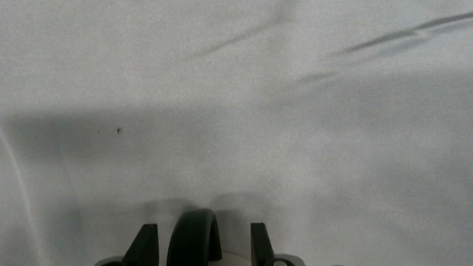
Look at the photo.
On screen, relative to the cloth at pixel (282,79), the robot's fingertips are lower.
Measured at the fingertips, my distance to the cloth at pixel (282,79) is 96 mm.
